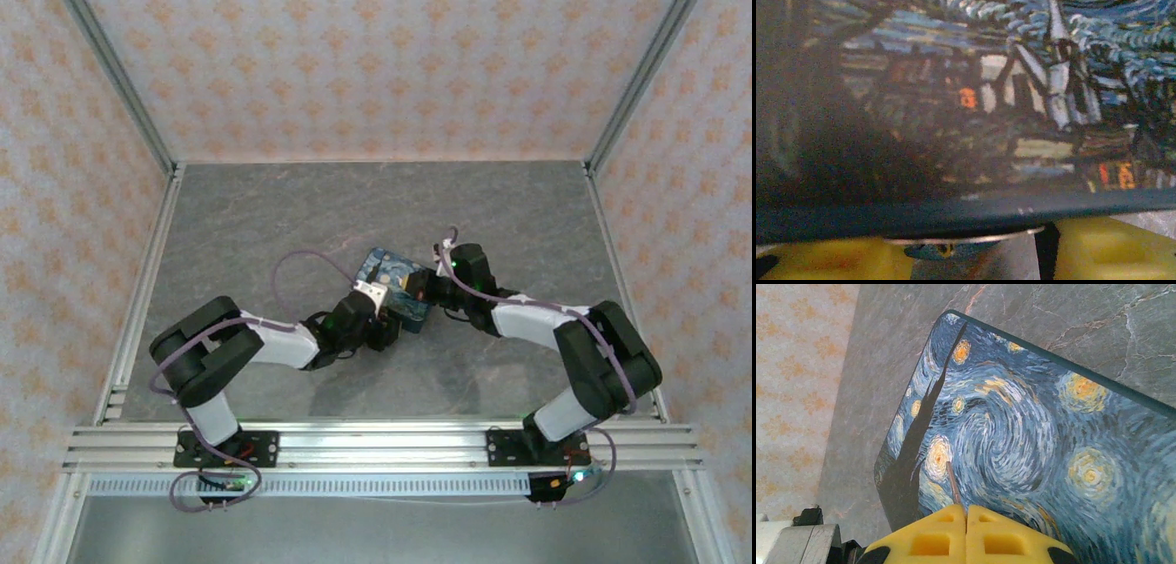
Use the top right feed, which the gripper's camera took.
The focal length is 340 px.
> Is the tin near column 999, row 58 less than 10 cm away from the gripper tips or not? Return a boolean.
True
